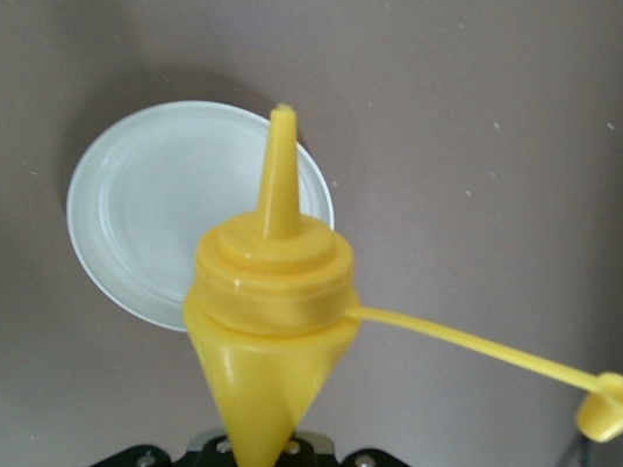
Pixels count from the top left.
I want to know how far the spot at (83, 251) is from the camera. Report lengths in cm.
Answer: 34.5
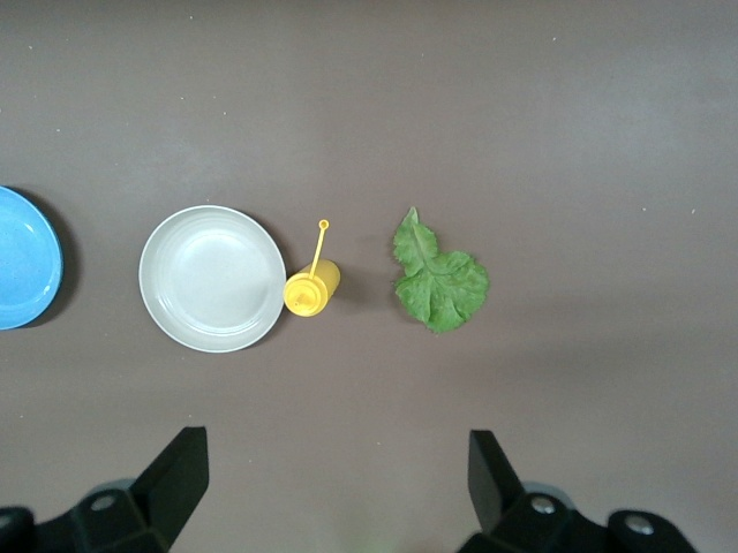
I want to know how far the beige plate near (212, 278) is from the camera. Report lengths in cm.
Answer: 61.0
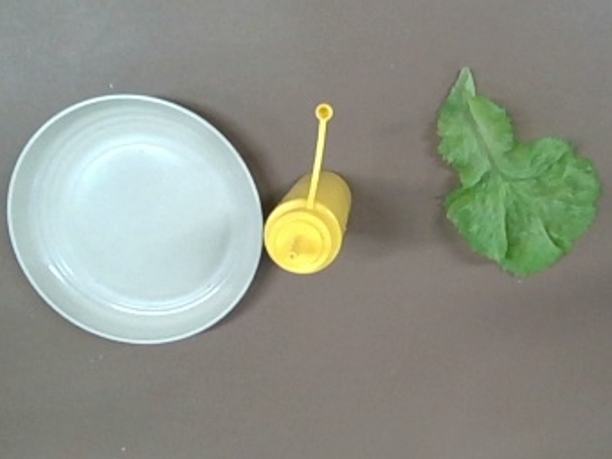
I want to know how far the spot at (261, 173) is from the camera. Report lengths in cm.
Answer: 57.0
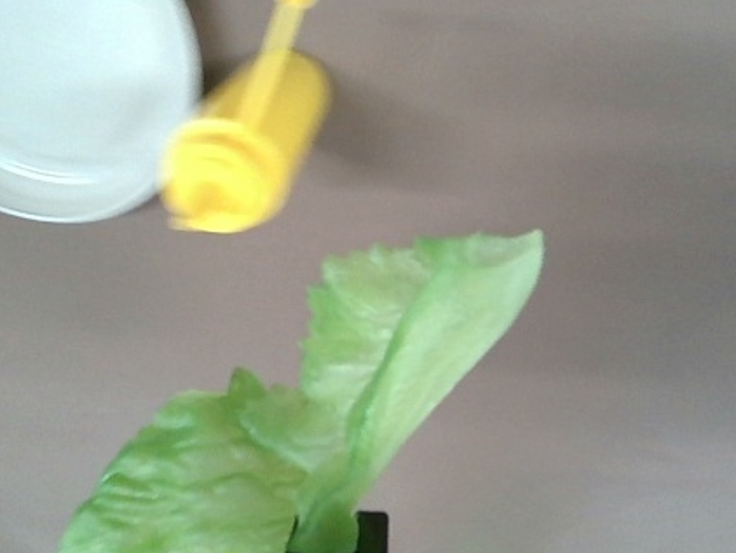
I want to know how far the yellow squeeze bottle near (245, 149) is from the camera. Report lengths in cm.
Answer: 27.4
